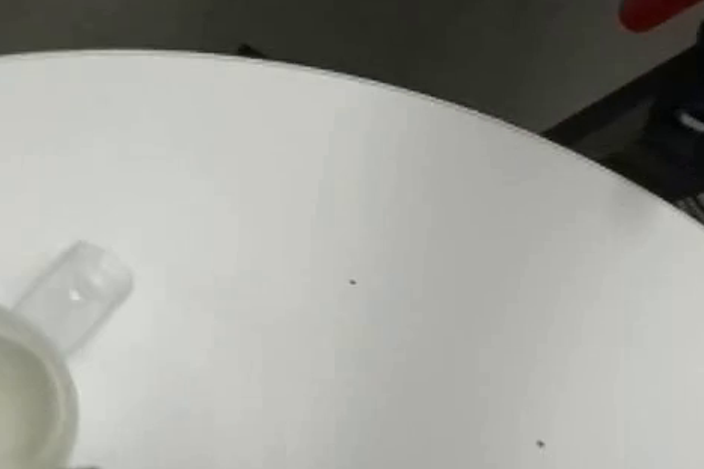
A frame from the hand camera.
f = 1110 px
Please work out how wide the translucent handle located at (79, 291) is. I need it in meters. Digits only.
0.03
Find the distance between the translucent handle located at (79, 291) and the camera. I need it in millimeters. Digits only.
461
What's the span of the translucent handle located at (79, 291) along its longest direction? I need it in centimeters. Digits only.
4
